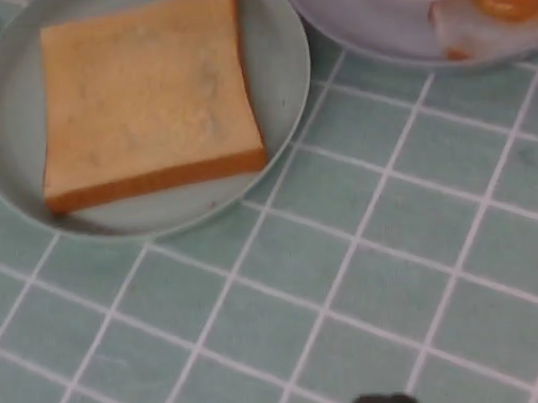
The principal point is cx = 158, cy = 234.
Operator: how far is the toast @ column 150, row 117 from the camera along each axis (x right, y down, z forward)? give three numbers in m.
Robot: (-0.004, -0.060, 0.491)
